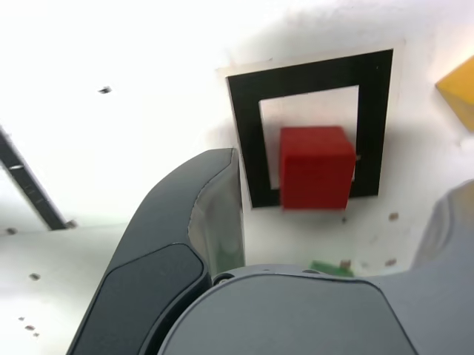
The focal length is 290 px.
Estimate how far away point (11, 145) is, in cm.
21.7
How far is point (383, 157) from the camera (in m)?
0.202
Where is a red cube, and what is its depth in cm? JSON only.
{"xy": [316, 154], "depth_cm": 16.1}
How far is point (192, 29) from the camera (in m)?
0.165
